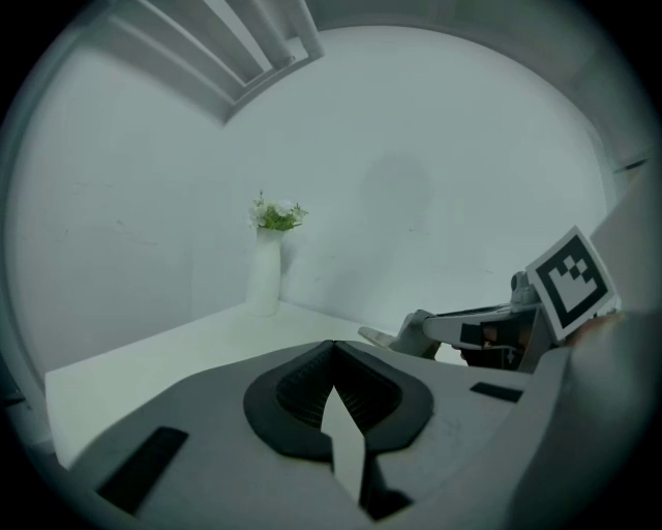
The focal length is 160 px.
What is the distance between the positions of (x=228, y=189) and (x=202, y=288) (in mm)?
490

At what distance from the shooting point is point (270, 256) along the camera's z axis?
1.247 ft

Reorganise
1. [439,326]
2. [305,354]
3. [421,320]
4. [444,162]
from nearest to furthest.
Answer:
1. [305,354]
2. [439,326]
3. [421,320]
4. [444,162]

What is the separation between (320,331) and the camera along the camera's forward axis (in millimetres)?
386

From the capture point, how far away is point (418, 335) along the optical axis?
175 mm

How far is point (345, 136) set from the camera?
0.436m

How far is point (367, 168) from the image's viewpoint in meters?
0.431

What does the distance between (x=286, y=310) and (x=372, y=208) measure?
1.318ft

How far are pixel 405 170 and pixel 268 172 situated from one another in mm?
483

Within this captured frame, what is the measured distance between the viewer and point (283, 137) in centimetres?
49.2

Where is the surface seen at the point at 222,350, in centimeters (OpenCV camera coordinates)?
(-20.0, 15.6, 23.1)

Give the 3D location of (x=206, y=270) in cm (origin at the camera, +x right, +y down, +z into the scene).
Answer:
(-59.9, 2.4, 62.7)

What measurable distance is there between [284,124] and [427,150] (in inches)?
21.38

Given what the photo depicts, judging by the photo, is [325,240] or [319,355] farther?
[325,240]

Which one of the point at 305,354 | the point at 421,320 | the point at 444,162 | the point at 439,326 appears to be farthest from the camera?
the point at 444,162

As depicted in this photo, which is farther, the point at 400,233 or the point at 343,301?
the point at 343,301

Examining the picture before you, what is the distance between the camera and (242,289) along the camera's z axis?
57.2 centimetres

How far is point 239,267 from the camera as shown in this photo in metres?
0.571

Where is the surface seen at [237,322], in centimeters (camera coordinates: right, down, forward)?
(-22.5, 13.5, 32.6)

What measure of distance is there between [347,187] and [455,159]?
36.6 centimetres

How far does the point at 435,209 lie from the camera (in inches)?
15.45

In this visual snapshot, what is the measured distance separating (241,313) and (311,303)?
0.219 metres

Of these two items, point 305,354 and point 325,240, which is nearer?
point 305,354
